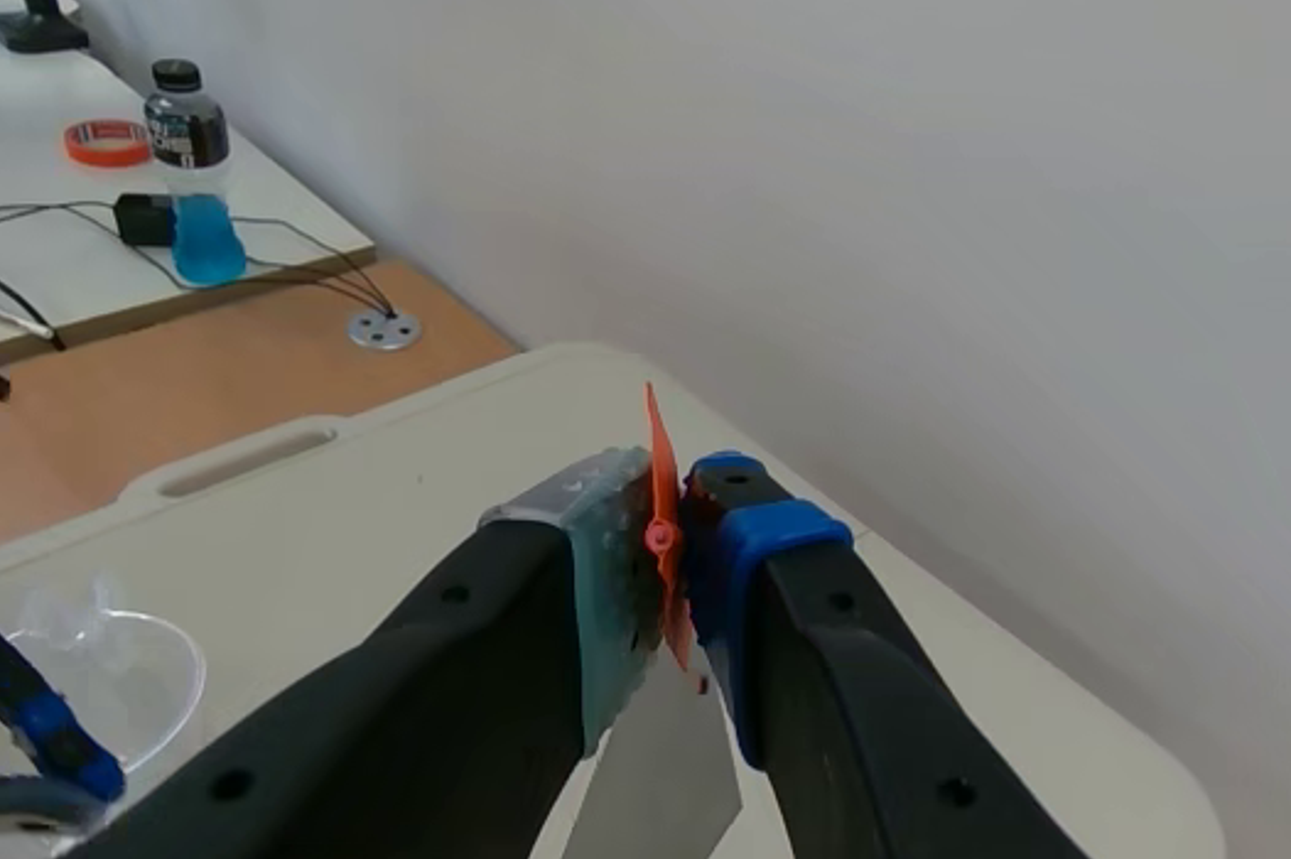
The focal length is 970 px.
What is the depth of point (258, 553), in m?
0.513
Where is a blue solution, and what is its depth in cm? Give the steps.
Pixel: (207, 251)
Edge pixels: (209, 195), (209, 285)
Apparent size = 285 − 195 = 90 px
Physical size ≈ 9.4 cm
Distance = focal length × physical size ÷ apparent size = 970 × 9.4 ÷ 90 = 101.3 cm
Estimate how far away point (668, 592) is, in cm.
13.0
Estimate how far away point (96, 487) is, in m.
0.794
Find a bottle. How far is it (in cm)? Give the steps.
Pixel: (185, 121)
Edge pixels: (174, 60), (218, 284)
Apparent size = √((218 − 174)² + (284 − 60)²) = 228 px
Physical size ≈ 22.5 cm
Distance = focal length × physical size ÷ apparent size = 970 × 22.5 ÷ 228 = 95.7 cm
